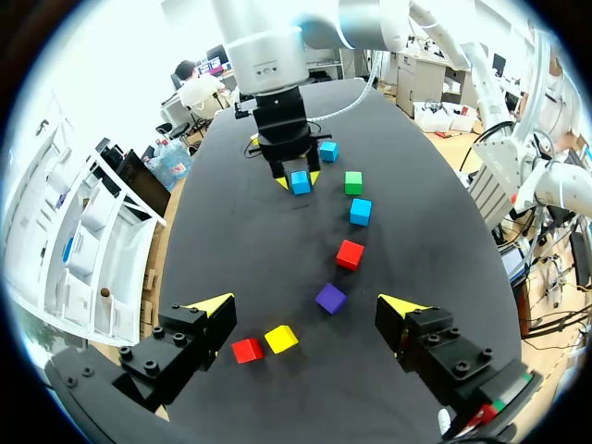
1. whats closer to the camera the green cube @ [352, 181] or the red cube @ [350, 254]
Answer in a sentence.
The red cube is closest.
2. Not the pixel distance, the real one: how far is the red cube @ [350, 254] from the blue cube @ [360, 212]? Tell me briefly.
Close to 7.2 cm.
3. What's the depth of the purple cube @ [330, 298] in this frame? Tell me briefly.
About 23.6 cm from the camera.
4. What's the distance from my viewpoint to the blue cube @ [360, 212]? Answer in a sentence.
I'd estimate 29.3 cm.
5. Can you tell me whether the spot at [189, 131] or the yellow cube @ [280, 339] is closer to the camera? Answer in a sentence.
The yellow cube @ [280, 339] is closer.
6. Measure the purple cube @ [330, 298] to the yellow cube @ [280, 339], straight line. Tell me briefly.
Looks like 8.4 cm.
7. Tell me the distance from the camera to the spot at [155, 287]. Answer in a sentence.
The camera is 117.9 cm from the spot at [155, 287].
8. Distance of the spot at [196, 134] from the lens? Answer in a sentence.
The spot at [196, 134] sits about 238.2 cm away.
